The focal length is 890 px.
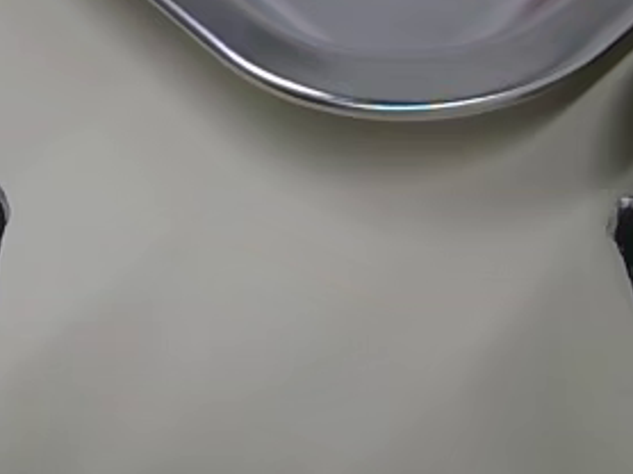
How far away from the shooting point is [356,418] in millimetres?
148

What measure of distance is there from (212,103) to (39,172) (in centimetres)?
3.8

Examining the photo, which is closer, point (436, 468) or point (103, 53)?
point (436, 468)

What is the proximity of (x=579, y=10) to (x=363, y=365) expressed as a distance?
0.233 ft

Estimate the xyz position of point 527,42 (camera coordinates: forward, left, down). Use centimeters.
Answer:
(15.1, -3.5, -3.3)

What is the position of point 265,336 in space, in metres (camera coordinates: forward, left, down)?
(0.156, 0.009, 0.017)

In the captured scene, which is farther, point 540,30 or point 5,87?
point 5,87

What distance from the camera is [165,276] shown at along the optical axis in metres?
0.163

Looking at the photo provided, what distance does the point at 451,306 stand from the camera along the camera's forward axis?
15.5 cm

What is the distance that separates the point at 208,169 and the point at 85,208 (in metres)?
0.025

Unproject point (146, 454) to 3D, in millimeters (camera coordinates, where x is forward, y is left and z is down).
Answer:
(148, 28, 35)

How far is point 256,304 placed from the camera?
0.520 ft

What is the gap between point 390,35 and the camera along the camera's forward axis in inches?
7.34

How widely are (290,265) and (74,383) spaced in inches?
1.70

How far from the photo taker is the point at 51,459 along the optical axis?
0.488 ft

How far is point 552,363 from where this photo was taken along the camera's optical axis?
0.488 ft

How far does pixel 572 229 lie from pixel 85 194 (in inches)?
3.61

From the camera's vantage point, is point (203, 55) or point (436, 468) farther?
point (203, 55)

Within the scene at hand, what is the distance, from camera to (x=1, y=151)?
18.1 centimetres

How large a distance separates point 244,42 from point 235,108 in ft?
0.086

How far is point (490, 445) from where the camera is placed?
0.471ft
